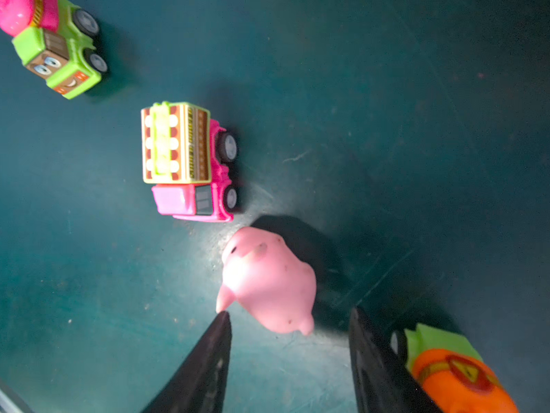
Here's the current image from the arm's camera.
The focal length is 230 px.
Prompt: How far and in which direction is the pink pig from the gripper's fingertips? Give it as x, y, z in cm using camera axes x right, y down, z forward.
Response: (-0.5, -1.8, -0.5)

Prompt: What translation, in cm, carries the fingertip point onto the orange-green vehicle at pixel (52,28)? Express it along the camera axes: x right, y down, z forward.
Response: (-11.8, -12.7, 2.4)

